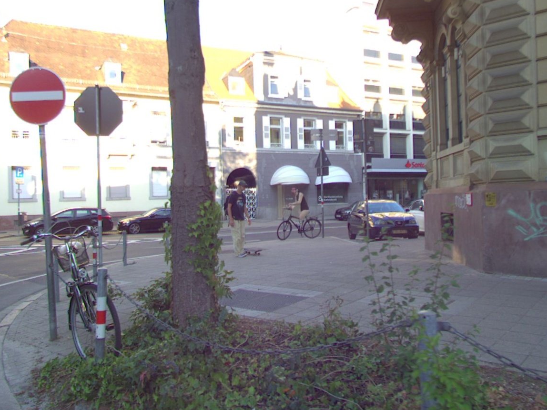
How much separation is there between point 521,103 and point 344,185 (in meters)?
33.7

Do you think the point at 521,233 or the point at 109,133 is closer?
the point at 521,233

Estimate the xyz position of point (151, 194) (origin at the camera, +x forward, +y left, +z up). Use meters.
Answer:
(30.76, 7.98, 0.69)

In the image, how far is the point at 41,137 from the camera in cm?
2768

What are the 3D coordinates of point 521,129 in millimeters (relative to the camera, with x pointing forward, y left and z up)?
(6774, -3501, 1041)

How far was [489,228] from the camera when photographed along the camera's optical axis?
7.00m

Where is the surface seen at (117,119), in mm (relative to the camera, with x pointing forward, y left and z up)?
(8558, 2840, 1524)

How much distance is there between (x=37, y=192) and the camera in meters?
27.6

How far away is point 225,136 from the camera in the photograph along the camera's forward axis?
33.3 metres

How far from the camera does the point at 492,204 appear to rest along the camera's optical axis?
696 centimetres

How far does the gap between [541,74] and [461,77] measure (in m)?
2.19

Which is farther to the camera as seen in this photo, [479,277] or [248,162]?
[248,162]

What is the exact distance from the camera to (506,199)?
6.82 meters

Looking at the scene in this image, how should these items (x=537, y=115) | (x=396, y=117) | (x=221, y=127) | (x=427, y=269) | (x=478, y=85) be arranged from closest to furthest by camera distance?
(x=537, y=115), (x=478, y=85), (x=427, y=269), (x=221, y=127), (x=396, y=117)

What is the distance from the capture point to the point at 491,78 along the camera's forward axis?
22.8 ft

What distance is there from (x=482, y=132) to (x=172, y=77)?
507cm

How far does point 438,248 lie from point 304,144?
2708cm

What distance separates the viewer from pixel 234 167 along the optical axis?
33.6 m

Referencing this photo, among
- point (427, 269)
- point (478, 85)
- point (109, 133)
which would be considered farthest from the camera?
point (109, 133)

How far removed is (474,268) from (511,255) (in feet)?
2.41

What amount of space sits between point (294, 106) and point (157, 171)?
11291mm

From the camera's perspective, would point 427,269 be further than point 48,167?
No

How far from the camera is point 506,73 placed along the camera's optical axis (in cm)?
680
